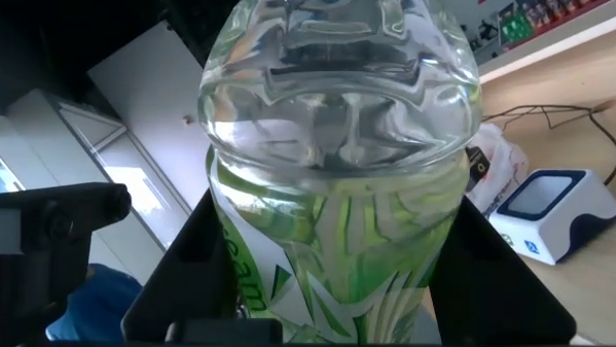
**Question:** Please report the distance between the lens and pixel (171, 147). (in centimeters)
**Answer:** about 381.4 cm

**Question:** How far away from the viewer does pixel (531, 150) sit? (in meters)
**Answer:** about 0.711 m

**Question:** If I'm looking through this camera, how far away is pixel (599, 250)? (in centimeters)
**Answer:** about 38.4 cm

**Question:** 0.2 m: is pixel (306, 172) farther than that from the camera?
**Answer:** no

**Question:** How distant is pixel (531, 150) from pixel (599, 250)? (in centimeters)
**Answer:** about 38.0 cm

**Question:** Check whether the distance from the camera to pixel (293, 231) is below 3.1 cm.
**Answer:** no

